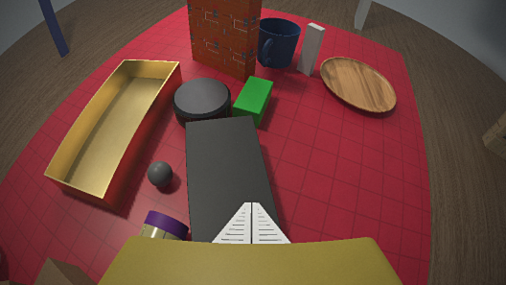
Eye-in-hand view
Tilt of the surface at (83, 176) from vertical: 90 degrees
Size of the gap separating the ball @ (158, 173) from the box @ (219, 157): 2.2 centimeters
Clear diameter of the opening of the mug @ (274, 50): 7.9 centimeters
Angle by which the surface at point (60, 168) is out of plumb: 0 degrees
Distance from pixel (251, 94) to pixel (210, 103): 6.1 centimeters
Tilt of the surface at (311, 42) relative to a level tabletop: 90 degrees
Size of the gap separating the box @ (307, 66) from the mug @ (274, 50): 1.2 centimeters
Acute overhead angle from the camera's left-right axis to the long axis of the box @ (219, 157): 79 degrees
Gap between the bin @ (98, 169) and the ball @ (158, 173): 2.8 centimeters
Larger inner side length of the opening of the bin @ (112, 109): 24.0 centimeters
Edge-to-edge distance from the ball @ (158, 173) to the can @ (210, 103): 6.5 centimeters
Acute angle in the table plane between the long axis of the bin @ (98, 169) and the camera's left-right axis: 81 degrees
